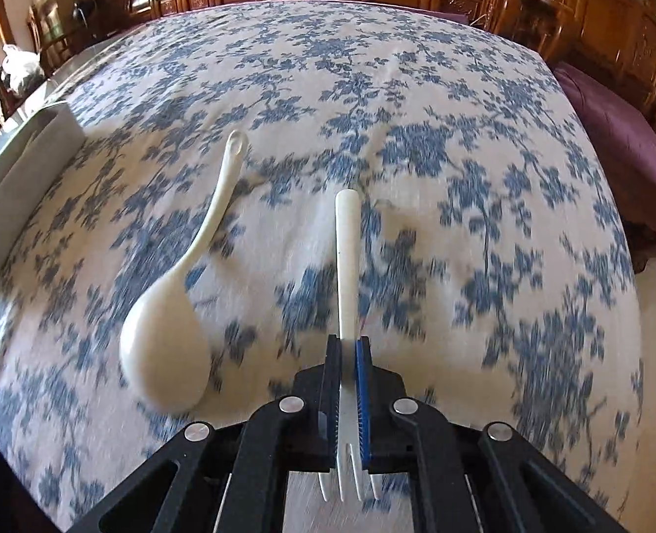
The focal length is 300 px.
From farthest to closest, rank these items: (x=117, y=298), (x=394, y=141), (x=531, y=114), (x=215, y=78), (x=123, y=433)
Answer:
(x=215, y=78)
(x=531, y=114)
(x=394, y=141)
(x=117, y=298)
(x=123, y=433)

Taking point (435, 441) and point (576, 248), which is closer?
point (435, 441)

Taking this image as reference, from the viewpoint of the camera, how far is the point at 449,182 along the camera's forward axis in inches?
7.14

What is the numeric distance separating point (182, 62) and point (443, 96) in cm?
33.5

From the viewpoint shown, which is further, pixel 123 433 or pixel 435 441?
pixel 123 433

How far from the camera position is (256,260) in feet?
0.514

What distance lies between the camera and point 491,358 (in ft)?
0.418

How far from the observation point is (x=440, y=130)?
0.209 m

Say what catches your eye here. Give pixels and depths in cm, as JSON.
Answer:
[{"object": "white spoon", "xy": [172, 314], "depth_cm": 11.9}, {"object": "white fork", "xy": [347, 284], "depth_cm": 14.1}]

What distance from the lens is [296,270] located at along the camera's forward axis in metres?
0.153

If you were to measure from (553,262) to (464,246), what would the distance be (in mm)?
66

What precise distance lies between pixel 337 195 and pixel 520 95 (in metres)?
0.279

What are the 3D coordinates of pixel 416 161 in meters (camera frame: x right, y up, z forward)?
(0.059, 0.072, 0.191)

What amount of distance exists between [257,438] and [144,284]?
127 mm

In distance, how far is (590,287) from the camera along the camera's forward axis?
0.466ft

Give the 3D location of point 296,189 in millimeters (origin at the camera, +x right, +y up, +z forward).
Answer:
(-19, 46, 179)

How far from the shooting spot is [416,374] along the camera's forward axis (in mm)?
126

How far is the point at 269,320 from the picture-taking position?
0.461 ft
